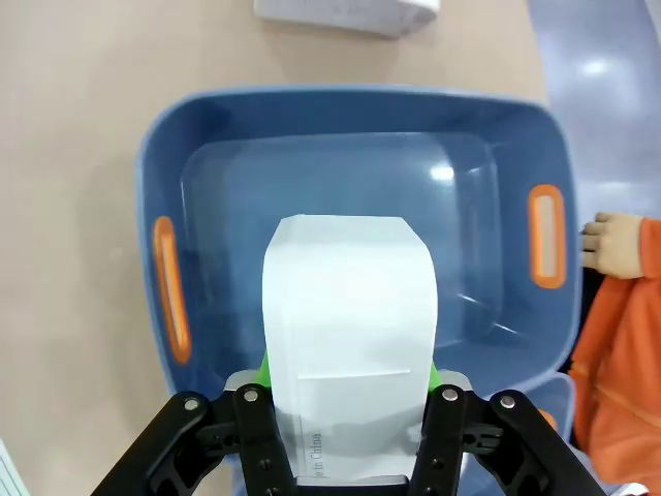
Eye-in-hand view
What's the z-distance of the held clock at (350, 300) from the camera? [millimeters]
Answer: 92 mm.
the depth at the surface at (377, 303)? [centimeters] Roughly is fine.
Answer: 9 cm.
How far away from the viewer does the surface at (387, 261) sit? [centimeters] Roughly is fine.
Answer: 10 cm.
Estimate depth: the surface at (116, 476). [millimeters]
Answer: 69 mm.
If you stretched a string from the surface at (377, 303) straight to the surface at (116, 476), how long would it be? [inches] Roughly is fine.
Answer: 3 in.
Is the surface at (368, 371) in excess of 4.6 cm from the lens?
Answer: Yes.
